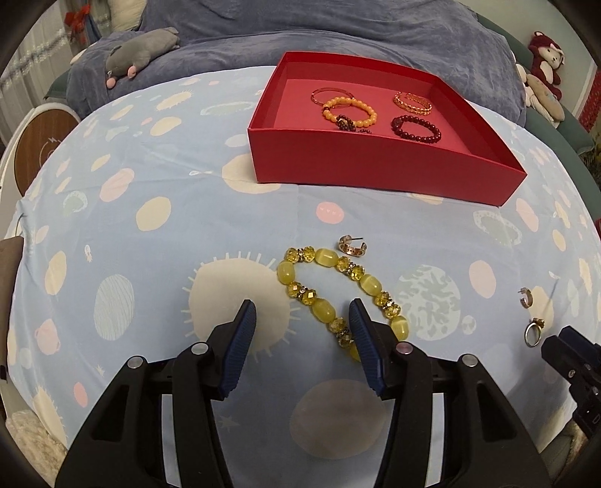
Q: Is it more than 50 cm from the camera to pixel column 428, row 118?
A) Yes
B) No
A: B)
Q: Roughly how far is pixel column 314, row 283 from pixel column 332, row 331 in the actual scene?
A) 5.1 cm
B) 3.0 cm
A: B)
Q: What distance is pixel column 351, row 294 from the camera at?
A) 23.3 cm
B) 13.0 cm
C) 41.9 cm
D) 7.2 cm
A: B)
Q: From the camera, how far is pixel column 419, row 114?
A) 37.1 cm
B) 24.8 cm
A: B)
